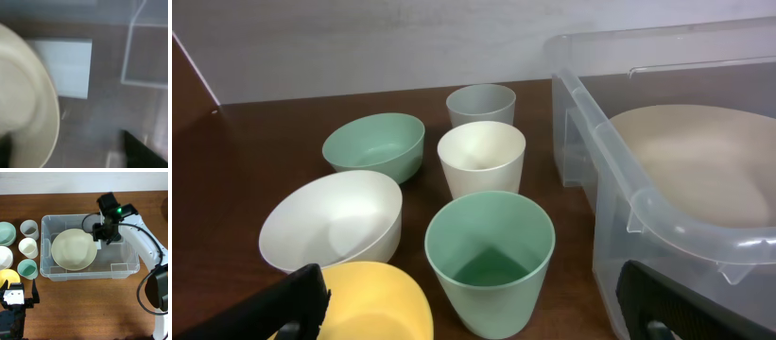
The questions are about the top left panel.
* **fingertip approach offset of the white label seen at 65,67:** 122 mm
